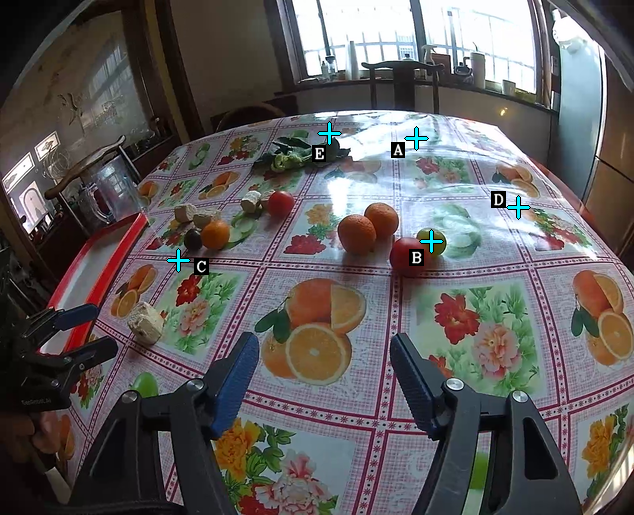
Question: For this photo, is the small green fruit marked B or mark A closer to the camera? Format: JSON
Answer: {"value": "small green fruit marked B"}

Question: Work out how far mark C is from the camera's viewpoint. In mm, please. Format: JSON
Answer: {"value_mm": 266}

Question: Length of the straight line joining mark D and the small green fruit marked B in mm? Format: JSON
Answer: {"value_mm": 145}

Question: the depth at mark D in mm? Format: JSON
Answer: {"value_mm": 208}

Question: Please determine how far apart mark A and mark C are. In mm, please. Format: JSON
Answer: {"value_mm": 410}

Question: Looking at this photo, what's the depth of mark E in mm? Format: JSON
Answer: {"value_mm": 419}

